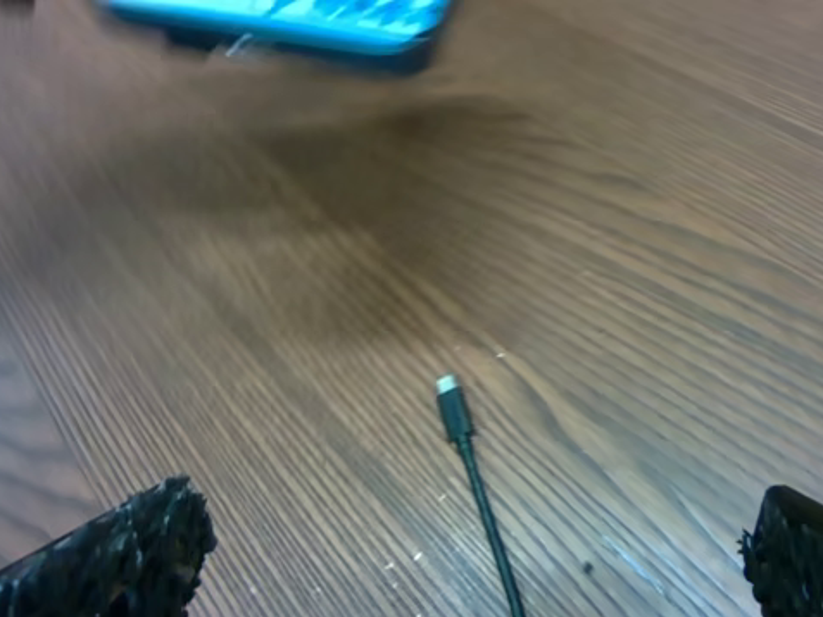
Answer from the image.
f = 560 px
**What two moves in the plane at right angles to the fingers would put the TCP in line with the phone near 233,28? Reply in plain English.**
7.9 cm left and 7.9 cm up to line up with the phone near 233,28.

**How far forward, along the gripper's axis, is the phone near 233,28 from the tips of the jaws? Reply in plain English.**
Around 12.1 cm forward.

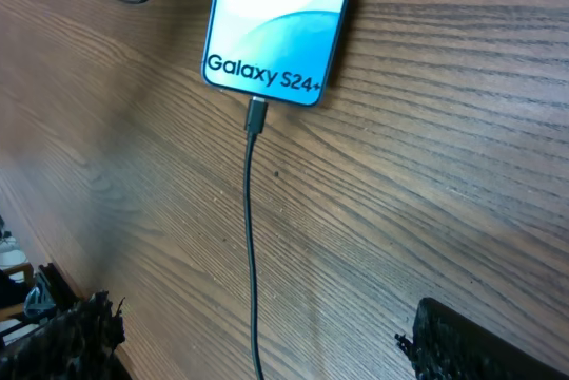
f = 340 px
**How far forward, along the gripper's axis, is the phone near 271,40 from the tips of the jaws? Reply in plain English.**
Around 16.8 cm forward.

